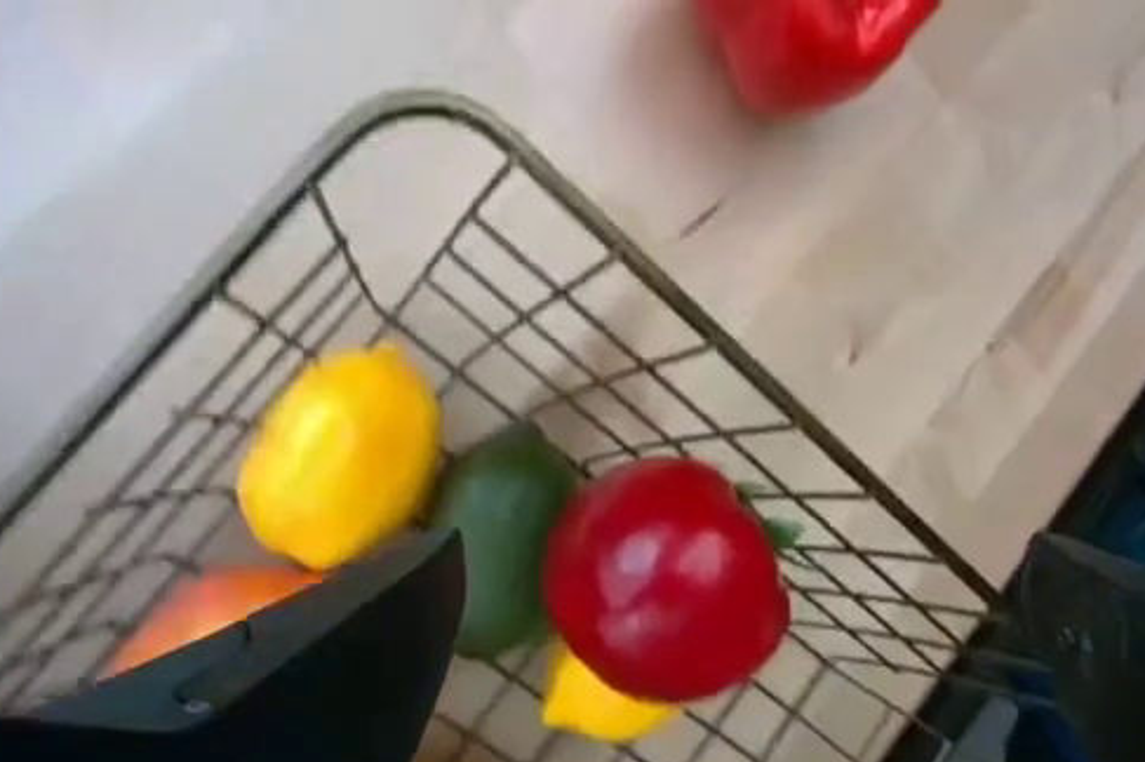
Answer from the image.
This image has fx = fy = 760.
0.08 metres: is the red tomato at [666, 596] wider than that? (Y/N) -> N
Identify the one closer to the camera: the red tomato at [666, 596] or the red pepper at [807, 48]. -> the red tomato
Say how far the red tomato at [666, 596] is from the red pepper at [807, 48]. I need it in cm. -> roughly 17.8 centimetres
